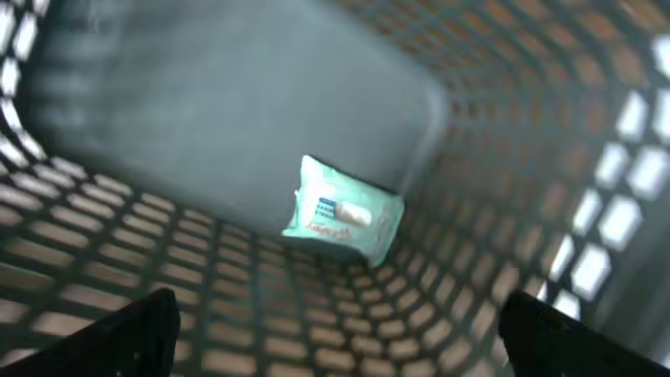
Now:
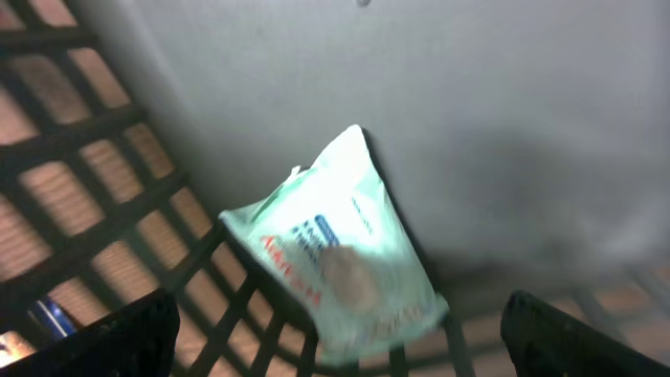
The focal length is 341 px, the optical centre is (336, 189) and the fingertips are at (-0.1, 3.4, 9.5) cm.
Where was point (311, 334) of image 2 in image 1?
[360, 261]
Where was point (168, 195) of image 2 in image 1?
[257, 252]
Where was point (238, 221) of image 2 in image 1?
[292, 230]
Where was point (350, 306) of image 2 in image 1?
[362, 225]
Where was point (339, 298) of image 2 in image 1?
[355, 224]
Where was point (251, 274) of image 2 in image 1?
[313, 255]
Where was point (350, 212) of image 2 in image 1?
[330, 187]
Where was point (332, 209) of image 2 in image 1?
[323, 192]
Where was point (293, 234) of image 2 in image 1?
[317, 214]
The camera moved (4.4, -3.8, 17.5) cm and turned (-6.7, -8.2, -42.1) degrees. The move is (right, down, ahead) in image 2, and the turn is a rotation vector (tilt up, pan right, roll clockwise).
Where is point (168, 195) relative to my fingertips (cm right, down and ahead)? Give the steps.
Same point in image 1: (257, 252)
Lens distortion: small
Without the rotation = (257, 252) rotated by (6.7, 8.2, 42.1) degrees = (296, 164)
Parallax in x = 296 - 168 = 128 px
Pixels from centre = 296 - 336 = -40 px
Depth = (focal length * move right - pixels from centre * move ahead) / parallax = (341 * 4.4 - (-40) * 17.5) / 128 = (1500.4 - (-700)) / 128 = 2200.4 / 128 = 17.2 cm
Right of the camera = (x - centre x) * depth / focal length = (168 - 336) * 17.2 / 341 = -8.5 cm
Down from the camera = (y - centre y) * depth / focal length = (195 - 189) * 17.2 / 341 = 0.3 cm
Offset = (right, down, depth) - fingertips = (-8.5, 0.3, 17.2) - (-0.1, 3.4, 9.5) = (-8.4, -3.1, 7.7) cm
Would closing now pinch that exact spot? no
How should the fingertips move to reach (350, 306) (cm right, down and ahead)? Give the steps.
Same point in image 1: (362, 225)
Lens distortion: small
Without the rotation = (362, 225) rotated by (6.7, 8.2, 42.1) degrees = (390, 214)
Parallax in y = 214 - 306 = -92 px
Pixels from centre = 214 - 189 = 25 px
Depth = (focal length * move down - pixels from centre * move ahead) / parallax = (341 * (-3.8) - 25 * 17.5) / (-92) = (-1295.8 - 437.5) / (-92) = -1733.3 / (-92) = 18.8 cm
Right of the camera = (x - centre x) * depth / focal length = (350 - 336) * 18.8 / 341 = 0.8 cm
Down from the camera = (y - centre y) * depth / focal length = (306 - 189) * 18.8 / 341 = 6.5 cm
Offset = (right, down, depth) - fingertips = (0.8, 6.5, 18.8) - (-0.1, 3.4, 9.5) = (0.9, 3.1, 9.3) cm
Would closing now pinch that exact spot? no
